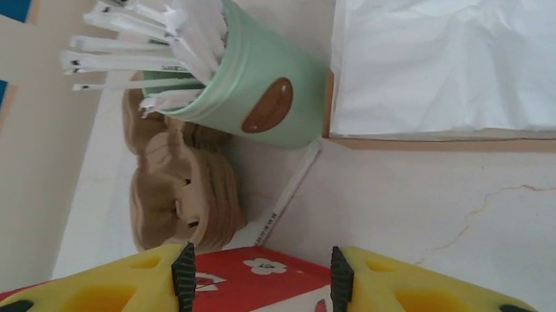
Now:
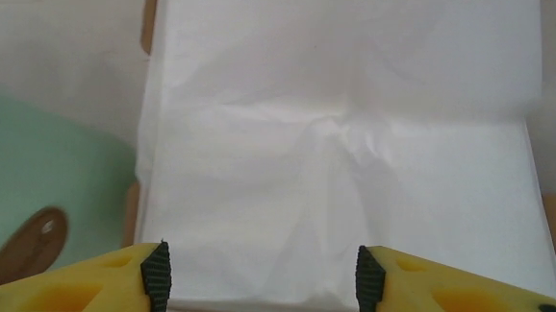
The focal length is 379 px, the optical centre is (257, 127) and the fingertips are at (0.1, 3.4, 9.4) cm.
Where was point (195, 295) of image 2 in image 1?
[371, 132]
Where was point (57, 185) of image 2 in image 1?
[286, 70]
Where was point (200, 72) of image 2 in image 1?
out of view
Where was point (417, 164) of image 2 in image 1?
[544, 28]
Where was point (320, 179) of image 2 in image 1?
[461, 51]
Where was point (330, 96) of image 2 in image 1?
out of view
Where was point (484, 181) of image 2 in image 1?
out of view
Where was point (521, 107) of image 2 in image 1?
out of view
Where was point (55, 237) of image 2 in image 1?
[286, 98]
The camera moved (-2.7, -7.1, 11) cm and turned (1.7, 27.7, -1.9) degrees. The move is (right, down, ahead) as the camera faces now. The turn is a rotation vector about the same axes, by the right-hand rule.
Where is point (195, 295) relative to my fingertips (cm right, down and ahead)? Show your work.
In image 1: (371, 132)
Lens distortion: small
Without the rotation = (371, 132) rotated by (-1.7, -27.7, 1.9) degrees = (183, 144)
Shift in y = 144 - 295 = -151 px
Pixels from centre = 144 - 127 = 17 px
Depth = (focal length · move down - pixels from centre · move ahead) / shift = (379 · (-7.1) - 17 · 11) / (-151) = (-2690.9 - 187) / (-151) = -2877.9 / (-151) = 19.1 cm
Right of the camera = (x - centre x) · depth / focal length = (195 - 257) · 19.1 / 379 = -3.1 cm
Down from the camera = (y - centre y) · depth / focal length = (295 - 127) · 19.1 / 379 = 8.5 cm
From the fingertips = (right, down, depth) - fingertips = (-3.1, 8.5, 19.1) - (0.1, 3.4, 9.4) = (-3.2, 5.1, 9.7) cm
Would the fingertips close on that exact spot? no
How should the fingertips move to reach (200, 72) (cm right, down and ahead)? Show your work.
In image 1: out of view, so can't triangulate
Depth ≈ 22.8 cm
Right of the camera = (x - centre x) · depth / focal length = (200 - 257) · 22.8 / 379 = -3.4 cm
Down from the camera = (y - centre y) · depth / focal length = (72 - 127) · 22.8 / 379 = -3.3 cm
From the fingertips = (right, down, depth) - fingertips = (-3.4, -3.3, 22.8) - (0.1, 3.4, 9.4) = (-3.5, -6.7, 13.4) cm
Would the fingertips close on that exact spot? no
